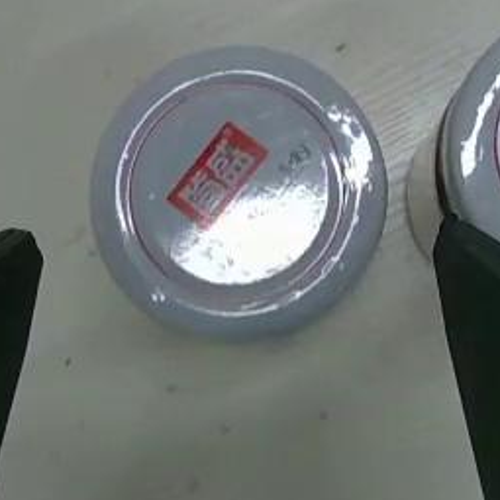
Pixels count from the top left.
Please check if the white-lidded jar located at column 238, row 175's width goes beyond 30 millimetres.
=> yes
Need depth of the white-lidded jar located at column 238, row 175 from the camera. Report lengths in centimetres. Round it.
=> 16 centimetres
